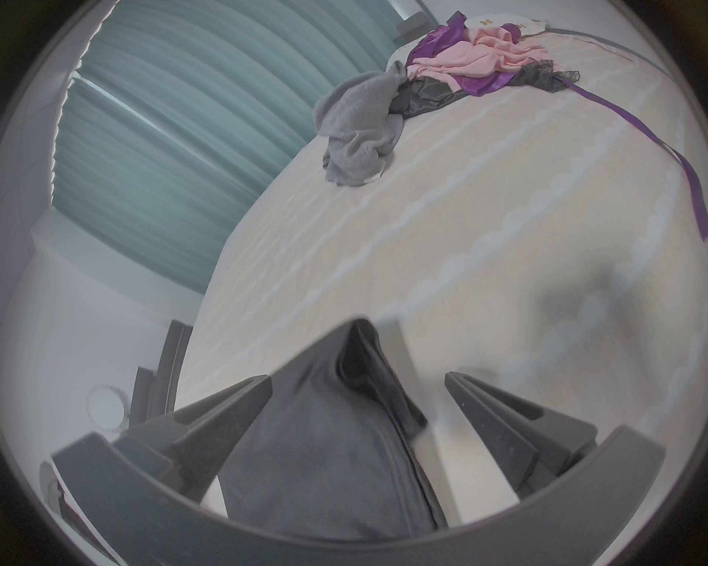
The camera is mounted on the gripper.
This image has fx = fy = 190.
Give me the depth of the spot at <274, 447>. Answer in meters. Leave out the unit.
0.131
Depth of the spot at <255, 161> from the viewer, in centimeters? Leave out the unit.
119.0
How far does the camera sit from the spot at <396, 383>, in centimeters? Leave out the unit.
11.3
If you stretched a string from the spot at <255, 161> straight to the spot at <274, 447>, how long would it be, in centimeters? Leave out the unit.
164.2
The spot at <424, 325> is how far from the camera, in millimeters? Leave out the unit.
121
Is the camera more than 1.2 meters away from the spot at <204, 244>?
yep
